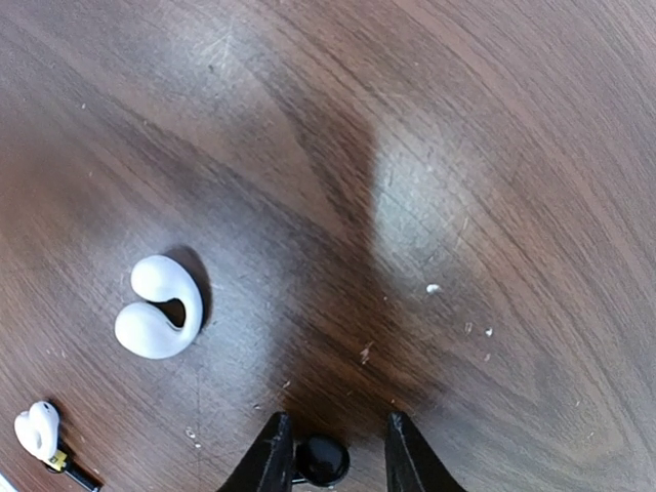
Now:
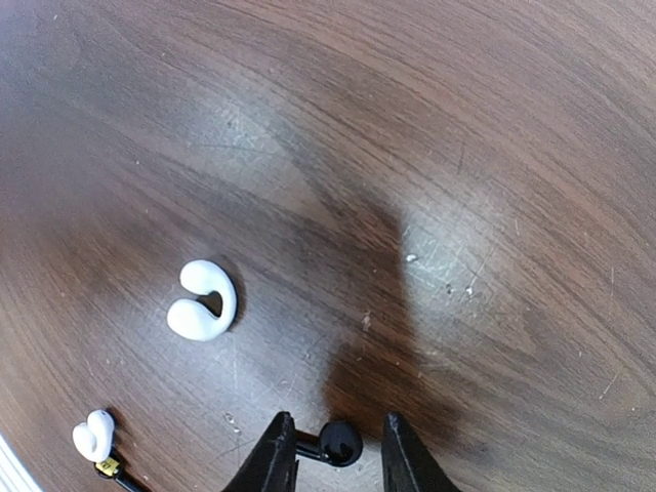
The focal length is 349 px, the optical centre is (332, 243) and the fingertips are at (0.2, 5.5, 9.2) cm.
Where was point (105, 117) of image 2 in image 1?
[49, 39]
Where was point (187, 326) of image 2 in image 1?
[141, 339]
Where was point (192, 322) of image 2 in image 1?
[146, 337]
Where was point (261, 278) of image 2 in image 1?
[237, 286]
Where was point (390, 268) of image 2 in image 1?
[404, 297]
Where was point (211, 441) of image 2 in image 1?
[168, 451]
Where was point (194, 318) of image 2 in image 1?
[150, 330]
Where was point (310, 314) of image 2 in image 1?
[296, 338]
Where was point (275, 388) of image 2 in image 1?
[245, 411]
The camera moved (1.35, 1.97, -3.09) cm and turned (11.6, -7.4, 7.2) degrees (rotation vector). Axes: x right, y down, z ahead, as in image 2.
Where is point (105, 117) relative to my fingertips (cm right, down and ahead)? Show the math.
In image 1: (49, 39)
Lens distortion: too large to triangulate
Estimated depth ≈ 13.7 cm
Right of the camera ≈ -11.1 cm
Down from the camera ≈ -6.2 cm
From the fingertips = (right, down, depth) − fingertips = (-11.1, -6.2, 13.7) − (0.2, 5.5, 9.2) = (-11.3, -11.7, 4.5) cm
Between the fingers? no
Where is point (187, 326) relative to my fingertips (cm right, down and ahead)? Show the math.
In image 1: (141, 339)
Lens distortion: significant, but it mostly cancels in the depth
Without the rotation = (141, 339) rotated by (-11.6, 7.4, -7.2) degrees = (201, 434)
Shift in y = 434 − 326 = 108 px
Pixels from centre = 434 − 243 = 191 px
Depth = (focal length × move down − pixels from centre × move ahead) ÷ shift = (349 × 1.97 − 191 × (-3.09)) ÷ 108 = (687.53 − (-590.19)) ÷ 108 = 1277.72 ÷ 108 = 11.8 cm
Right of the camera ≈ -5.4 cm
Down from the camera ≈ 3.1 cm
From the fingertips = (right, down, depth) − fingertips = (-5.4, 3.1, 11.8) − (0.2, 5.5, 9.2) = (-5.6, -2.4, 2.6) cm
Between the fingers? no
